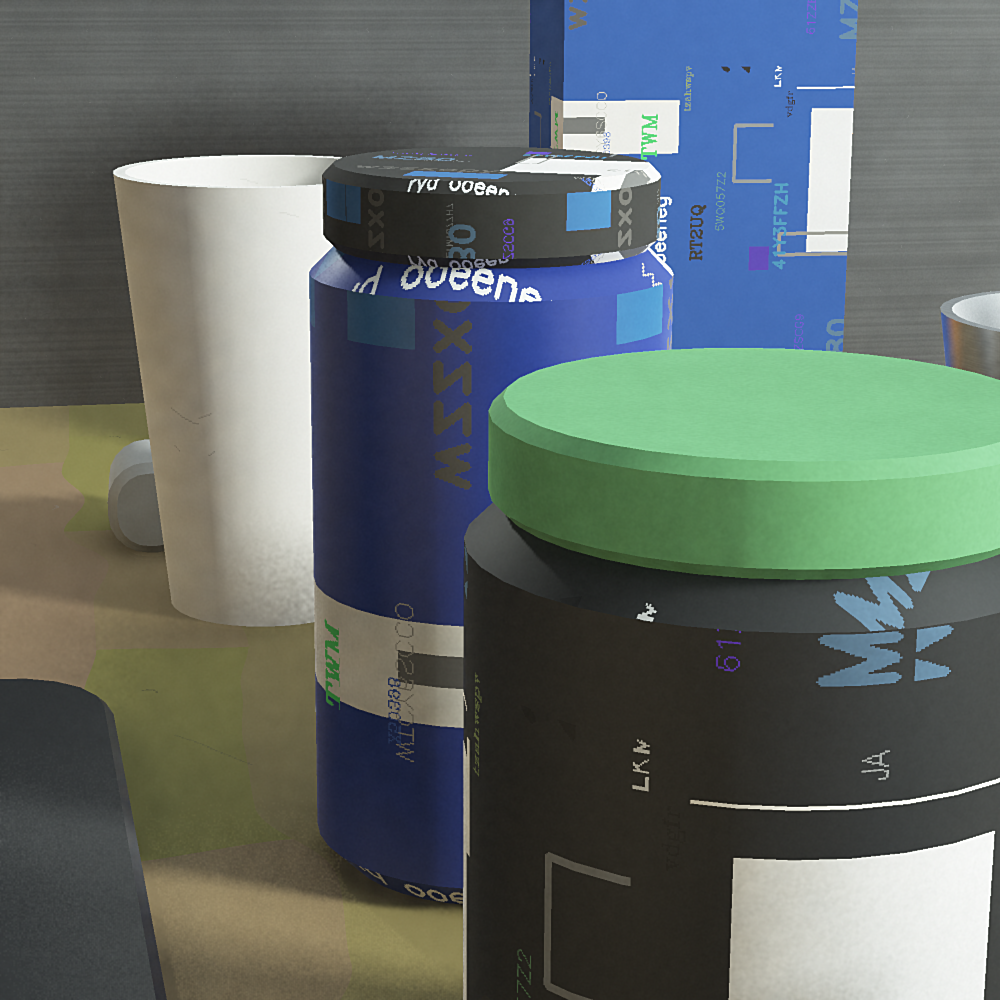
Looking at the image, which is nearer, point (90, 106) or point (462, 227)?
point (462, 227)

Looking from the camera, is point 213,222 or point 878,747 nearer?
point 878,747

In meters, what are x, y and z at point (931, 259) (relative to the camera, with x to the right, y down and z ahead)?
(0.191, -0.106, 1.012)

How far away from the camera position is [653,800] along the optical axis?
28.6cm

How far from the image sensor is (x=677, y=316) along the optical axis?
30.58 inches

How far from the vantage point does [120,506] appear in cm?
65.1

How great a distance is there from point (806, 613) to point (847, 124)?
518 mm

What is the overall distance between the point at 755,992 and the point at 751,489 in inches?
2.54

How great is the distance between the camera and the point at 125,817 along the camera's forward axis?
0.44 m

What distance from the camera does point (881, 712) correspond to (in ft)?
0.92

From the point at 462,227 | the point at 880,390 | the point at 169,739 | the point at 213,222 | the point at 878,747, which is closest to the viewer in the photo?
the point at 878,747

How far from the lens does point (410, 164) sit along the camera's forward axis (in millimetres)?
418

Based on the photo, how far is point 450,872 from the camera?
16.57 inches

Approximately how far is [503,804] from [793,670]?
48 millimetres

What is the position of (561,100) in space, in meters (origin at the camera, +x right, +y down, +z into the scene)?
(0.020, -0.132, 0.756)

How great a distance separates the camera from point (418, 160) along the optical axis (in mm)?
425

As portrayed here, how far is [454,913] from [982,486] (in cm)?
17.6
